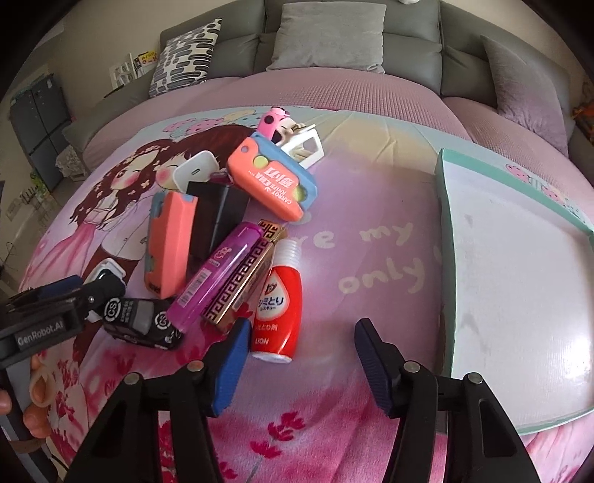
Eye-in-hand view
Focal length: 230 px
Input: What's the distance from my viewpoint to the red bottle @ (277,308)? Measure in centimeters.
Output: 11.4
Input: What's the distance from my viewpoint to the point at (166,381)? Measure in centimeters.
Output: 6.5
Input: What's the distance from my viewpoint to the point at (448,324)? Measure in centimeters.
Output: 9.8
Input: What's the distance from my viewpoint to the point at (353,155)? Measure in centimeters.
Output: 21.7
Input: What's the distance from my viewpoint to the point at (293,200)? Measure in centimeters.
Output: 16.1
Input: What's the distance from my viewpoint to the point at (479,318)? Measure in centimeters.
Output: 11.4
